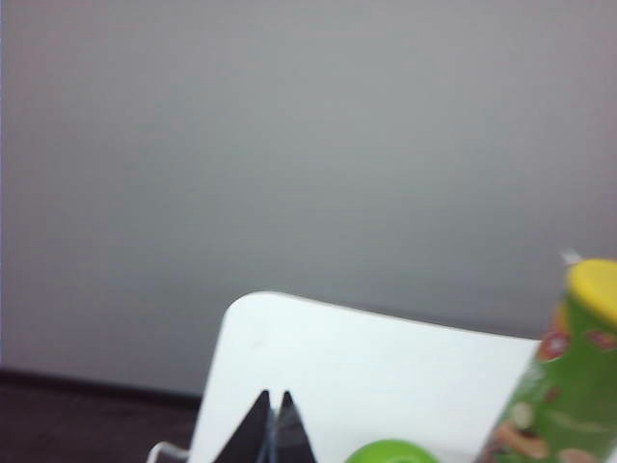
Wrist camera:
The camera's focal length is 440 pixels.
Query: The can at x=569, y=377 — depth in mm?
Result: 253 millimetres
Query: camera to the spot at pixel x=547, y=335 distance pls
Measure in mm.
Result: 278 millimetres
Query: What's the depth of the spot at pixel x=438, y=92 in this frame in mm?
Result: 700 millimetres
Query: The spot at pixel x=405, y=68 nearer to the lens than the spot at pixel x=180, y=323?
Result: yes
Query: Distance, the can at x=569, y=377 to the spot at pixel x=547, y=335 in mm?
Result: 31 millimetres
